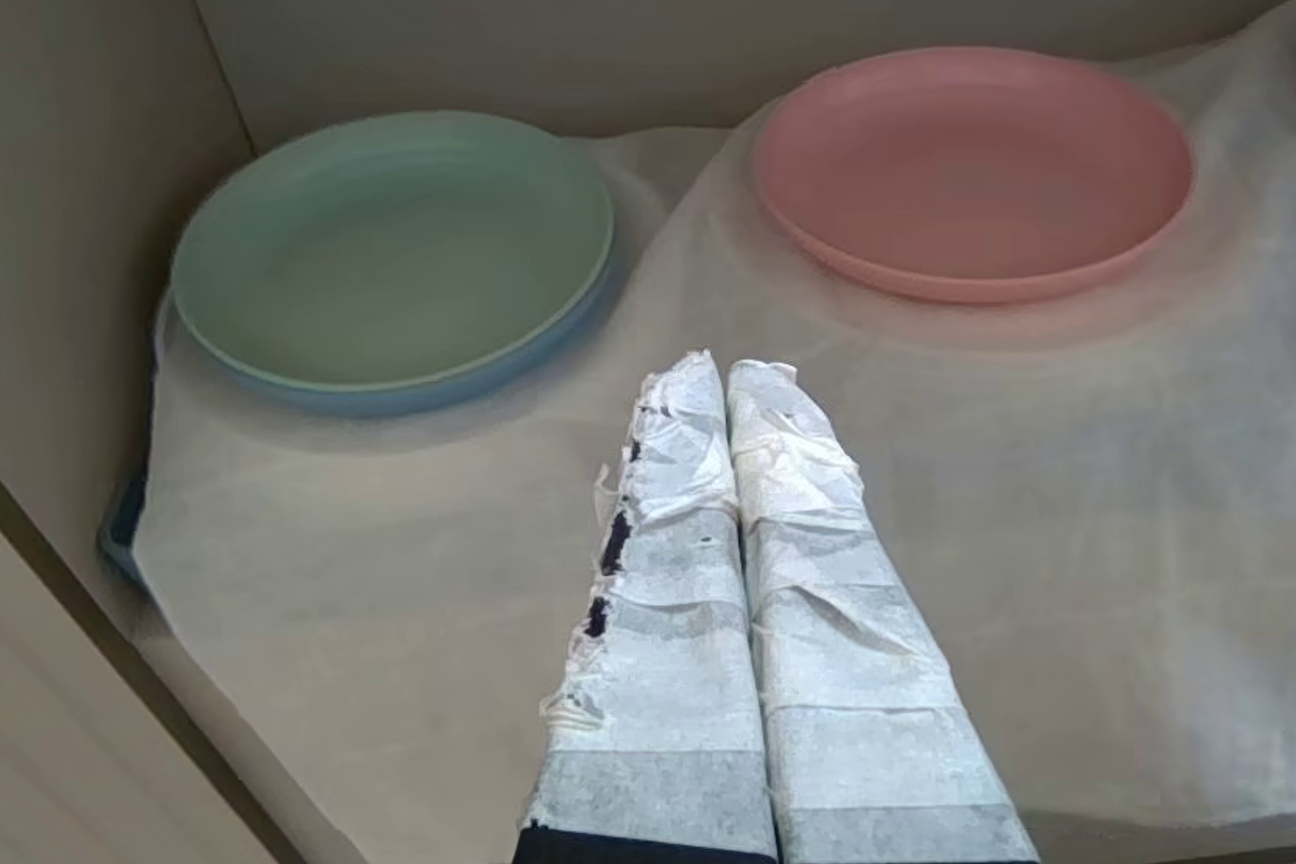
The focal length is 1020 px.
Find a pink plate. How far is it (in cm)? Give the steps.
Pixel: (972, 168)
Endpoints: (754, 175), (1192, 175)
Apparent span = 1192 - 754 = 438 px
Physical span ~ 19.5 cm
Depth = focal length * physical span / apparent span = 1020 * 19.5 / 438 = 45.4 cm
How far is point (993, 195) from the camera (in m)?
0.47
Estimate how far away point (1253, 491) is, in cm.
39.9
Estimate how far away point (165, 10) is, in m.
0.55
